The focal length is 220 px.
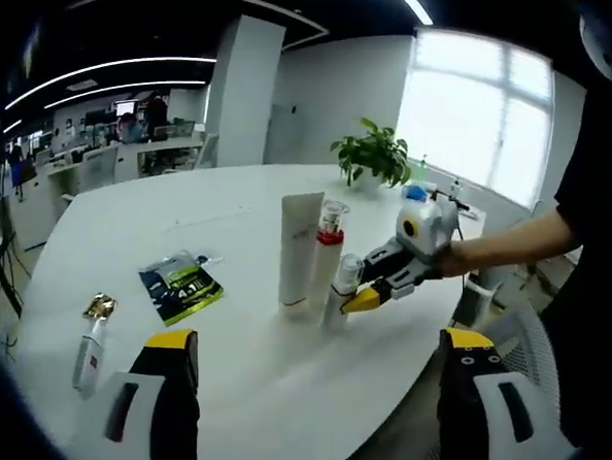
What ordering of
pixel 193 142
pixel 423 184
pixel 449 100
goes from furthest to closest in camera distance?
1. pixel 193 142
2. pixel 449 100
3. pixel 423 184

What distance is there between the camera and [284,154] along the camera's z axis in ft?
11.919

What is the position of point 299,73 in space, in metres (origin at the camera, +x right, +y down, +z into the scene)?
(-0.157, -2.681, 3.054)

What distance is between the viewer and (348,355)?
0.854 feet

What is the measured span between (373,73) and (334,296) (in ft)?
9.673

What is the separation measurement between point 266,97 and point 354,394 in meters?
3.317

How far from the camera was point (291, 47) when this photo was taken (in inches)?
120.91

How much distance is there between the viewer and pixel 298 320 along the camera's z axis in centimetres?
30.9

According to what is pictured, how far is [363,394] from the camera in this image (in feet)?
0.674

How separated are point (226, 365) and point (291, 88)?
4.017m

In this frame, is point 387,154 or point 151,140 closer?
point 387,154

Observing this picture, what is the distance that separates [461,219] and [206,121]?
3.367 meters

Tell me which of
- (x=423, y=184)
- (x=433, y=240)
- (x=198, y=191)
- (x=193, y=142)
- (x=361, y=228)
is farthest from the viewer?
(x=193, y=142)

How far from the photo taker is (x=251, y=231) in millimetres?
528

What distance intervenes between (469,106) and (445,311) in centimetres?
233.4

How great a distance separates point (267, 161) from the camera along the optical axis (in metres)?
4.017

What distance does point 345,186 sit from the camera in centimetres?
107.4

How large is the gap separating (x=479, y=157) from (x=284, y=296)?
2351mm

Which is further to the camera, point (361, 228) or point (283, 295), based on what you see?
point (361, 228)

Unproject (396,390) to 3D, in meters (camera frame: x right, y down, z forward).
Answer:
(0.113, 0.208, 0.208)

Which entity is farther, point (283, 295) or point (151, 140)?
point (151, 140)

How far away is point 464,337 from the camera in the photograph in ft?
0.260

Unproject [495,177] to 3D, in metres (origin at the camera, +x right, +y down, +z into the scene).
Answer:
(1.864, -0.533, 1.511)
